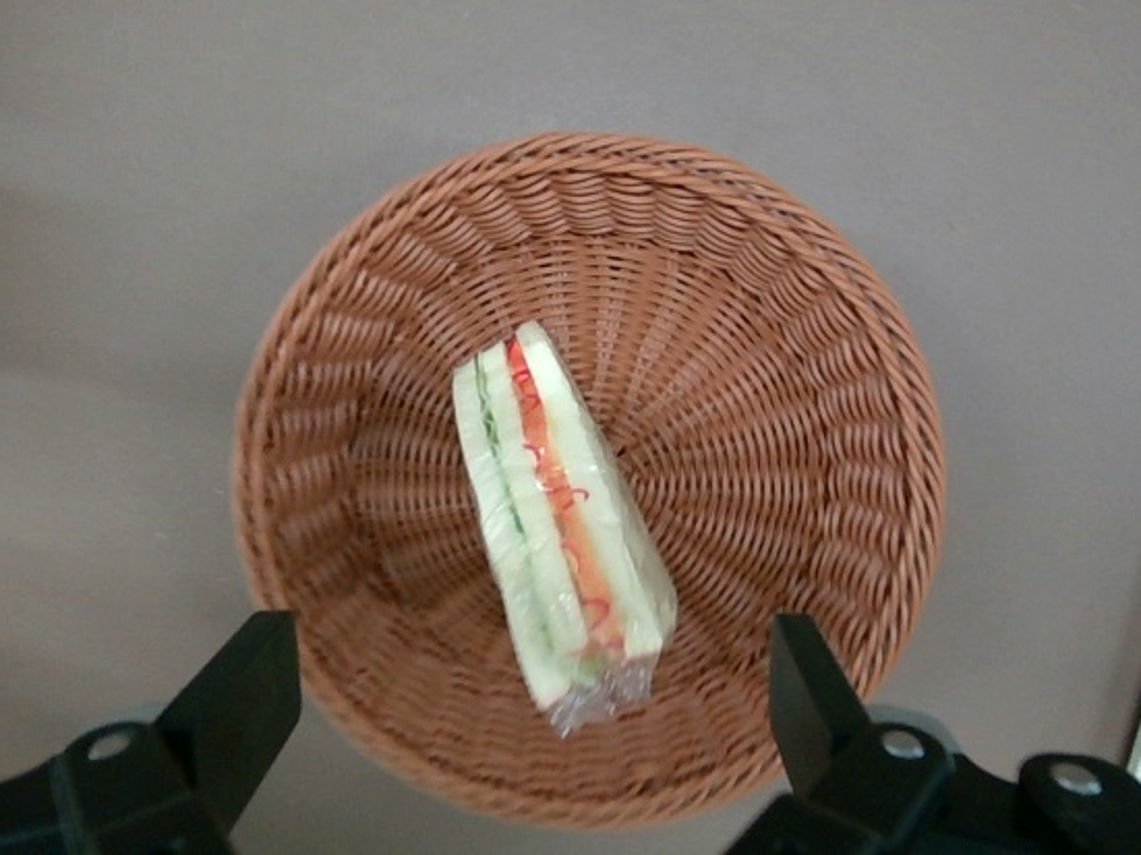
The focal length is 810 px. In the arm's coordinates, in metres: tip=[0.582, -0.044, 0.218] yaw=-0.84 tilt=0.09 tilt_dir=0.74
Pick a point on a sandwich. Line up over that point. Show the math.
Sandwich: at (560, 524)
Spot straight below the gripper: (565, 488)
Error right in the image ≈ -0.002 m
Error up in the image ≈ -0.011 m
Image right, in the arm's axes = (cos(yaw), sin(yaw)) = (cos(-0.84), sin(-0.84)) = (0.667, -0.745)
Image up, in the arm's axes = (-sin(yaw), cos(yaw)) = (0.745, 0.667)
Move = error right × image right + error up × image up = -0.002 × (0.667, -0.745) + (-0.011) × (0.745, 0.667) = (-0.010, -0.006) m
New position = tip + move = (0.582, -0.044) + (-0.010, -0.006) = (0.572, -0.050) m
Distance to move = √((-0.010)² + (-0.006)²) = 0.012 m
Lined up before the move (within 0.02 m)? 0.012 < 0.02, so yes
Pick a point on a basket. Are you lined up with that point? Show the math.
Basket: at (800, 402)
Spot straight below the gripper: (565, 488)
Error right in the image ≈ 0.104 m
Error up in the image ≈ 0.021 m
Image right, in the arm's axes = (cos(yaw), sin(yaw)) = (cos(-0.84), sin(-0.84)) = (0.667, -0.745)
Image up, in the arm's axes = (-sin(yaw), cos(yaw)) = (0.745, 0.667)
Move = error right × image right + error up × image up = 0.104 × (0.667, -0.745) + 0.021 × (0.745, 0.667) = (0.085, -0.063) m
New position = tip + move = (0.582, -0.044) + (0.085, -0.063) = (0.667, -0.107) m
Distance to move = √(0.085² + (-0.063)²) = 0.106 m
Lined up (within 0.02 m)? 0.106 ≥ 0.02, so no
